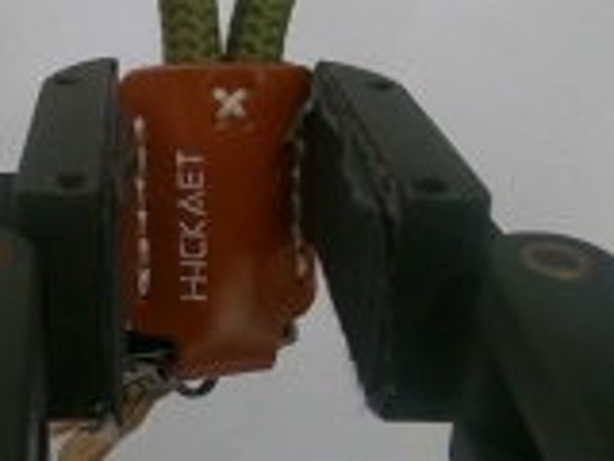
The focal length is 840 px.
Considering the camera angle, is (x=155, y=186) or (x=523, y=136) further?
(x=523, y=136)

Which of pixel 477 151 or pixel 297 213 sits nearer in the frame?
pixel 297 213

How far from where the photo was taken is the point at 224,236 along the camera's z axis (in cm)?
9.9

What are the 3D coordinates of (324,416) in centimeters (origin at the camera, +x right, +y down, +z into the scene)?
(0.3, 5.0, 23.7)

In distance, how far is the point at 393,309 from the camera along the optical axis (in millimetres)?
83

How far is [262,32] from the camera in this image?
0.10 m

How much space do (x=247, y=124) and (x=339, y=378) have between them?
5.99 inches

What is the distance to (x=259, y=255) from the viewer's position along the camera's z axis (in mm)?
101

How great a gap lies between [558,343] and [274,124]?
43mm

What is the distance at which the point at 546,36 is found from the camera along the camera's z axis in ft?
0.89

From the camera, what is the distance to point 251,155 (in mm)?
98

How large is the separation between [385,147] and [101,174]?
0.096 feet

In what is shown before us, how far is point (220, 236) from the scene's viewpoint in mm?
99

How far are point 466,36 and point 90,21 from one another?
0.12m

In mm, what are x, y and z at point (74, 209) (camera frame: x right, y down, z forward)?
(-22, -2, 76)

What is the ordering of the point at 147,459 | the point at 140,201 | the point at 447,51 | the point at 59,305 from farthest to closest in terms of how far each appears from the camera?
1. the point at 447,51
2. the point at 147,459
3. the point at 140,201
4. the point at 59,305

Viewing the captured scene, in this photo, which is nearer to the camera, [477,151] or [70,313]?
[70,313]

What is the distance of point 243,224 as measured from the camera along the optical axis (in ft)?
0.33

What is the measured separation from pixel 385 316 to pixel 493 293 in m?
0.01

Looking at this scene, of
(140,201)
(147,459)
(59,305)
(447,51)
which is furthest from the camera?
(447,51)

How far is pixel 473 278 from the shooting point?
8.3 centimetres

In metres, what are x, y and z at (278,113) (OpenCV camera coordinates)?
(-0.004, -0.014, 0.100)

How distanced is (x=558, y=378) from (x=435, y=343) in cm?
1.9
